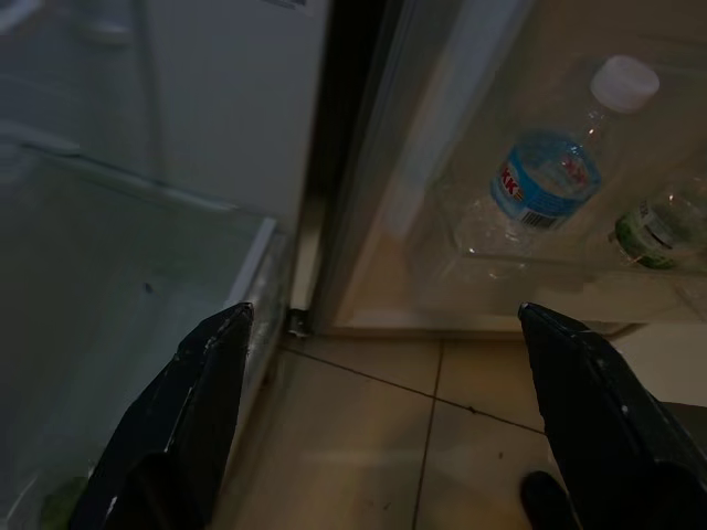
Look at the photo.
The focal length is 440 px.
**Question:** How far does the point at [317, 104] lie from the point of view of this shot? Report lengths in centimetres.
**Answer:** The camera is 30.5 cm from the point at [317, 104].

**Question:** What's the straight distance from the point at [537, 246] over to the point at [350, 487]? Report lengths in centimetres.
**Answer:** 47.1 cm or so.

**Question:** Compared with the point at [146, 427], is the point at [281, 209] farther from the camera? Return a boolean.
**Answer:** True

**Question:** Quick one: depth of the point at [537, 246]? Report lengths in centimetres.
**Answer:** Maybe 30.5 cm.

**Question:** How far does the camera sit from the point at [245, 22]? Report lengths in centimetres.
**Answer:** I'd estimate 25.9 cm.

